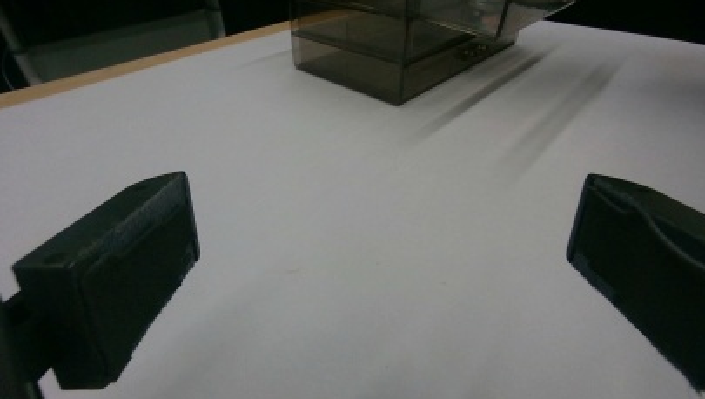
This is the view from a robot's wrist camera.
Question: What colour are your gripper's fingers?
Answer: My gripper's fingers are a dark, nearly black colour.

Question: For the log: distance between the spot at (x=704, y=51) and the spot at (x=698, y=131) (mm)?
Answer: 228 millimeters.

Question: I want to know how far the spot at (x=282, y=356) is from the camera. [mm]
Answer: 147 millimeters.

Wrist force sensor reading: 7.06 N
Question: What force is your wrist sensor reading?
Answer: 7.06 N

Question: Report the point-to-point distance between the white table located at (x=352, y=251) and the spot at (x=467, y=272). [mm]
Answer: 57 millimeters.

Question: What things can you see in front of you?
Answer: I can see a tabletop, a see-through plastic box with an open lid, and the two fingers of my gripper.

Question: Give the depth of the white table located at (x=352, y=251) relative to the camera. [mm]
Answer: 191 millimeters.

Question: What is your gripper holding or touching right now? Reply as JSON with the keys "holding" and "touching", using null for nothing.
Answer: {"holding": null, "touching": null}

